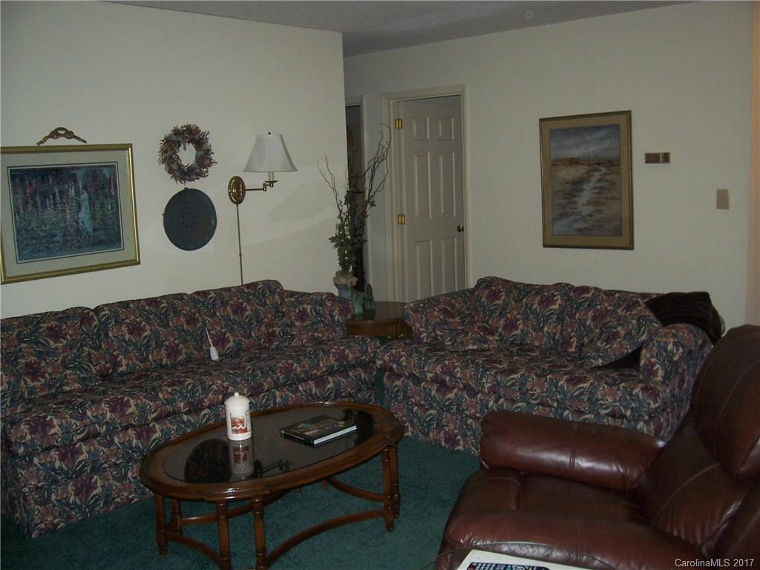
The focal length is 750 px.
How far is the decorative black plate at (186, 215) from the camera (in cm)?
455.2
